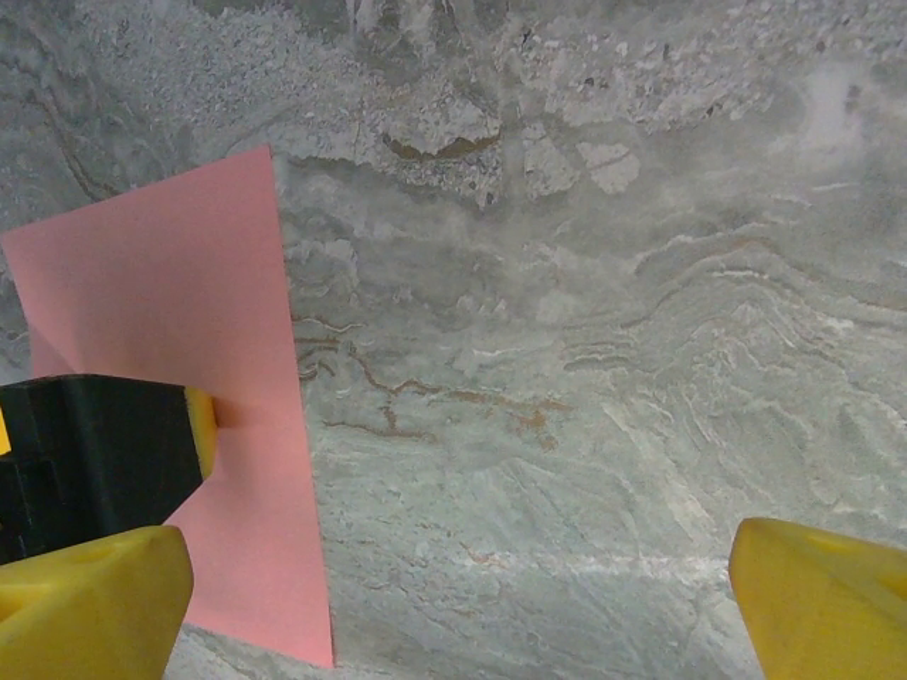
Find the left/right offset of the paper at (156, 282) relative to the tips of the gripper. Left: 131 millimeters.
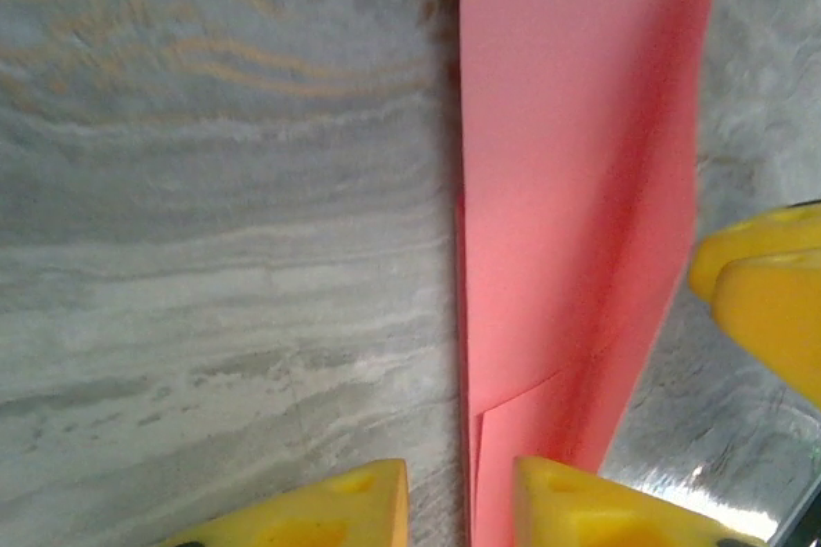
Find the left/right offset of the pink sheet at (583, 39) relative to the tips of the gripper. Right: 28 millimeters.
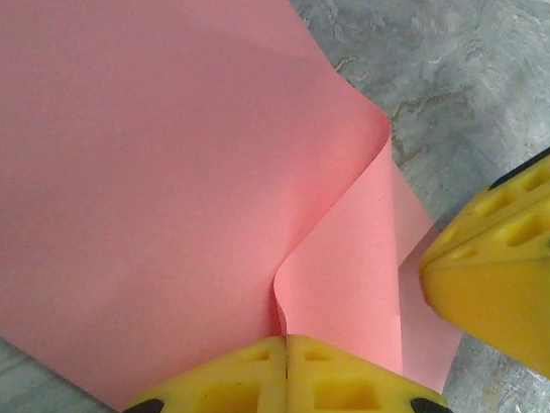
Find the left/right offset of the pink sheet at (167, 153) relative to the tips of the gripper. Left: 25 millimeters.
